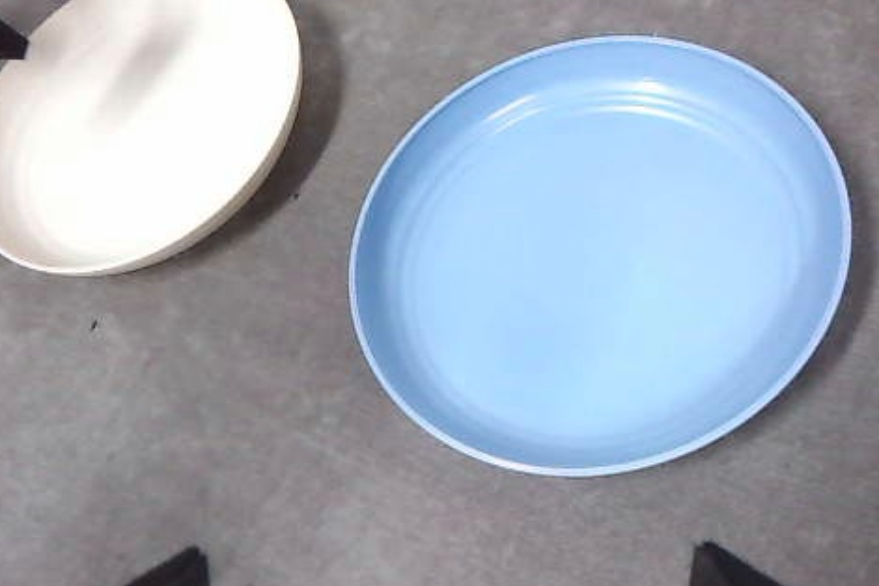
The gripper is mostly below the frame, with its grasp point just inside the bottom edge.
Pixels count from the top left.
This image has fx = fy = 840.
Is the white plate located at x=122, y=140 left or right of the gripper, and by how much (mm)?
left: 179
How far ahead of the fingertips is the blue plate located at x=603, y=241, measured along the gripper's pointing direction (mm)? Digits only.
253
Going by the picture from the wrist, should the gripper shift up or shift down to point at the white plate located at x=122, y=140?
up
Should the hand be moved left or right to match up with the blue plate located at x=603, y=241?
right
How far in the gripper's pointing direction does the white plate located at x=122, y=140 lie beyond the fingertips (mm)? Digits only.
371
